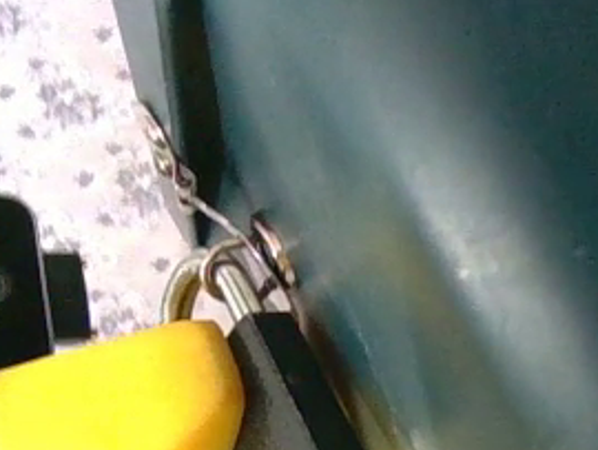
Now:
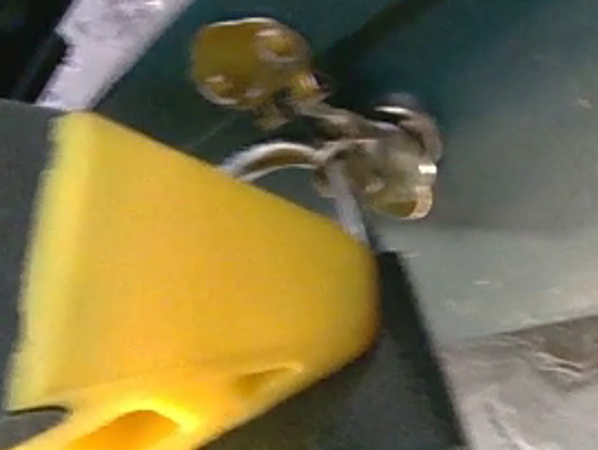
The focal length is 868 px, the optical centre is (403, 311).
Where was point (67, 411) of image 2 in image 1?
moved
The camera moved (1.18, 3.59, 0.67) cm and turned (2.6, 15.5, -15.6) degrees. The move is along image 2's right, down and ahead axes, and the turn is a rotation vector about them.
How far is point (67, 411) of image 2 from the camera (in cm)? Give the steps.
In image 1: it moved, so can't triangulate
Depth by eye ≈ 8.5 cm
